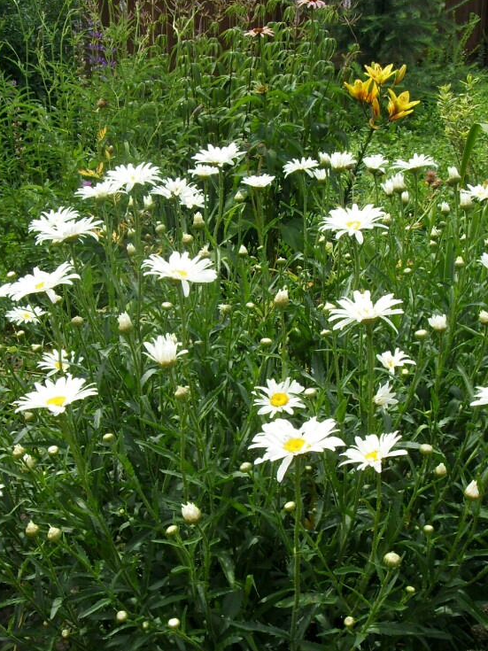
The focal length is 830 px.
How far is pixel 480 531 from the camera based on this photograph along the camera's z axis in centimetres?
171

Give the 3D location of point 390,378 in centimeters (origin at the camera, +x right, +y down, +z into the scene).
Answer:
(33, 12, 190)

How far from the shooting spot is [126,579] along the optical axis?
62.1 inches

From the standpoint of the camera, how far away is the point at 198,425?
5.20 ft

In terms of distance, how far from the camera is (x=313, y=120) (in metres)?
3.90

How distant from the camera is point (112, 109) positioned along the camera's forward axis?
3800mm

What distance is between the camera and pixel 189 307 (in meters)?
1.90

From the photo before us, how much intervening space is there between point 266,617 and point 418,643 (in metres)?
0.33

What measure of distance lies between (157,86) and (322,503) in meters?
2.85

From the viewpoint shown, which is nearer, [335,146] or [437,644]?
[437,644]

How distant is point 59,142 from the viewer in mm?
3574

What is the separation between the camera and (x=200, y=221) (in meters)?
2.06

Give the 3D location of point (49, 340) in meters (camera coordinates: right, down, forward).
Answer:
(-0.67, 0.05, 2.83)

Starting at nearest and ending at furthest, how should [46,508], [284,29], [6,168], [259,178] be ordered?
1. [46,508]
2. [259,178]
3. [6,168]
4. [284,29]

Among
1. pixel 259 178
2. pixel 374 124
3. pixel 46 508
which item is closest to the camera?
pixel 46 508

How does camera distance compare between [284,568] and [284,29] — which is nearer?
[284,568]

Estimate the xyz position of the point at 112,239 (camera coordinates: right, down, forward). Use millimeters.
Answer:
(-392, -257, 2485)

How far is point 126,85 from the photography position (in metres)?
3.83

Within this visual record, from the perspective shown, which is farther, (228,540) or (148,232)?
(148,232)

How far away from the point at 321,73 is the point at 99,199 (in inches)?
94.8

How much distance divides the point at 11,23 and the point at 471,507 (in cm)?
515

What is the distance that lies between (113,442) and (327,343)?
64 centimetres

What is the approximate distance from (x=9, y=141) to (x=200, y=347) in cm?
227
